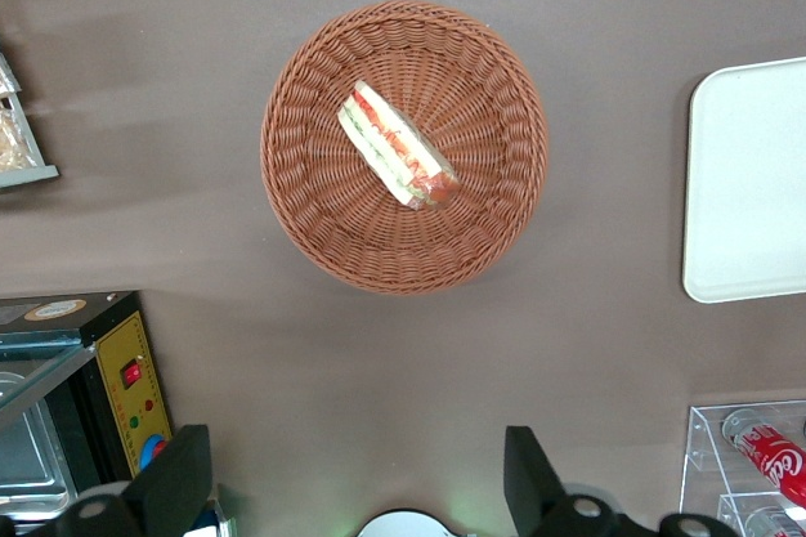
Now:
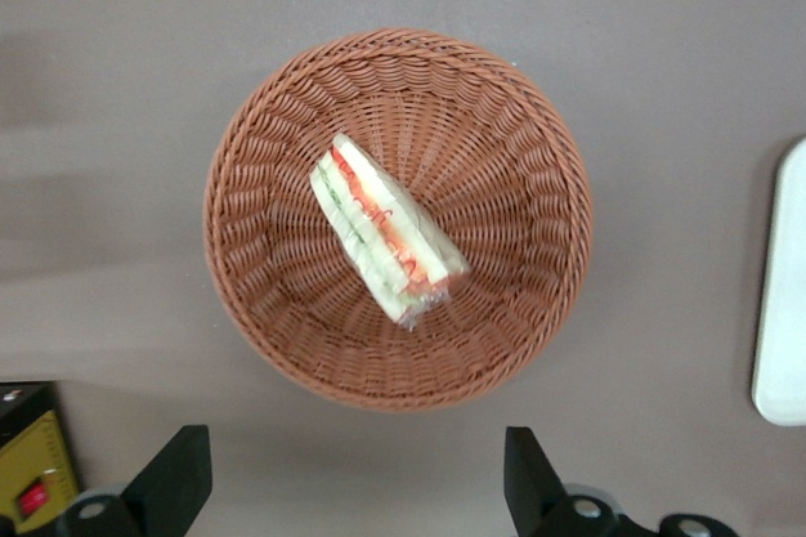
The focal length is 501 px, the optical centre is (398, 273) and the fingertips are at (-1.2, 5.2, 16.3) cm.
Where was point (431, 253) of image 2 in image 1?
[430, 158]
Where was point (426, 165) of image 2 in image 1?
[424, 103]
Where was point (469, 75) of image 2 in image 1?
[453, 32]
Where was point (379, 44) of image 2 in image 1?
[387, 11]
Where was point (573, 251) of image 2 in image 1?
[534, 163]
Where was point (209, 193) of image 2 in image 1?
[265, 127]
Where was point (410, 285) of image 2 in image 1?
[415, 179]
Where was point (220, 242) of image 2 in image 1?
[273, 165]
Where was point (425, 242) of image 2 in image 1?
[425, 151]
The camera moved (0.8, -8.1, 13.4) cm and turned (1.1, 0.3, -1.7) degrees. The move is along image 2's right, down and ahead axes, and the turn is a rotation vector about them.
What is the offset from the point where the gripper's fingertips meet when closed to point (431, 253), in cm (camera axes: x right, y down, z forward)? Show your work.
Same point in image 1: (430, 158)
Lens distortion: small
Without the rotation = (430, 158) rotated by (-1.1, -0.3, 1.7) degrees = (430, 169)
Shift in y = 169 - 253 = -84 px
Pixels from centre = 169 - 273 = -104 px
Depth = (focal length * move down - pixels from centre * move ahead) / shift = (501 * (-8.1) - (-104) * 13.4) / (-84) = (-4058.1 - (-1393.6)) / (-84) = -2664.5 / (-84) = 31.7 cm
Right of the camera = (x - centre x) * depth / focal length = (431 - 398) * 31.7 / 501 = 2.1 cm
Down from the camera = (y - centre y) * depth / focal length = (253 - 273) * 31.7 / 501 = -1.3 cm
From the fingertips = (right, down, depth) - fingertips = (2.1, -1.3, 31.7) - (-1.2, 5.2, 16.3) = (3.3, -6.5, 15.4) cm
Between the fingers? no
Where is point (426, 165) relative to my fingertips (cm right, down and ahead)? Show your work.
Same point in image 1: (424, 103)
Lens distortion: small
Without the rotation = (424, 103) rotated by (-1.1, -0.3, 1.7) degrees = (426, 115)
Shift in y = 115 - 165 = -50 px
Pixels from centre = 115 - 273 = -158 px
Depth = (focal length * move down - pixels from centre * move ahead) / shift = (501 * (-8.1) - (-158) * 13.4) / (-50) = (-4058.1 - (-2117.2)) / (-50) = -1940.9 / (-50) = 38.8 cm
Right of the camera = (x - centre x) * depth / focal length = (426 - 398) * 38.8 / 501 = 2.2 cm
Down from the camera = (y - centre y) * depth / focal length = (165 - 273) * 38.8 / 501 = -8.4 cm
From the fingertips = (right, down, depth) - fingertips = (2.2, -8.4, 38.8) - (-1.2, 5.2, 16.3) = (3.4, -13.6, 22.5) cm
Between the fingers? no
